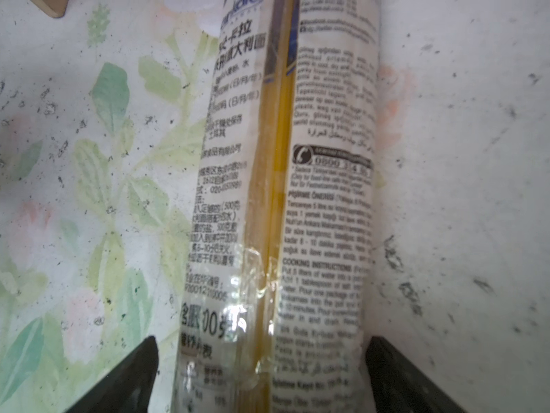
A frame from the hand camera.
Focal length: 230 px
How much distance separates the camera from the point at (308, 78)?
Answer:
0.090 metres.
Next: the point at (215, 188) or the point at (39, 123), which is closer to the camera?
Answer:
The point at (215, 188).
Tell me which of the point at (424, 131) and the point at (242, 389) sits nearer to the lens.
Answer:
The point at (242, 389).
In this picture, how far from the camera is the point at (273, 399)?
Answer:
0.070 metres.
